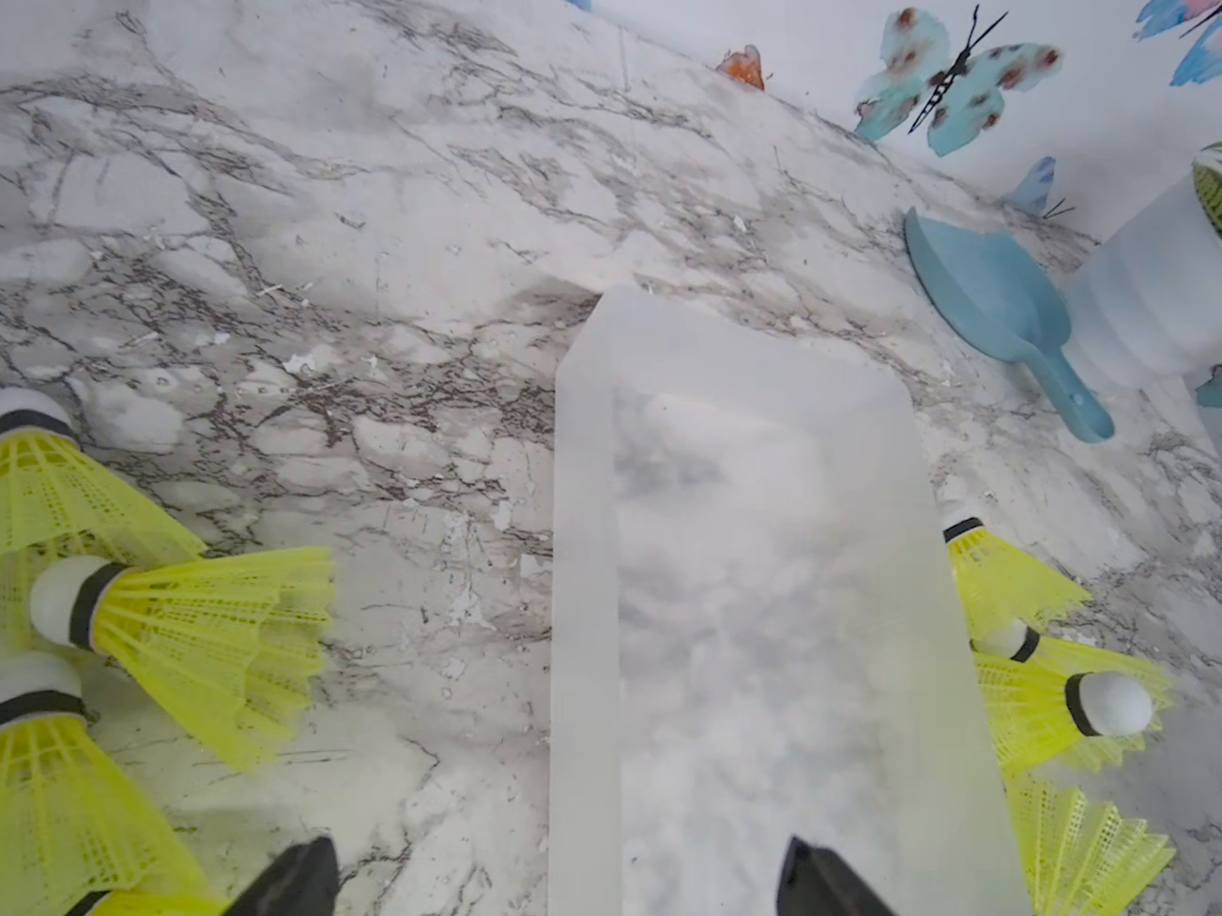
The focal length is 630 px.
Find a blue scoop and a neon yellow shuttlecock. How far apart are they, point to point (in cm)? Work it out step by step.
Blue scoop: at (999, 331), depth ≈ 44.4 cm
Neon yellow shuttlecock: at (48, 508), depth ≈ 16.8 cm
Offset across the image ≈ 46.2 cm
Depth offset = 44.4 − 16.8 = 27.6 cm
Distance = √(offset across the image² + depth offset²) = √(46.2² + 27.6²) = 53.8 cm
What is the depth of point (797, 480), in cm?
34.1
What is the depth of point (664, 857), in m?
0.240
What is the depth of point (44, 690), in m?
0.169
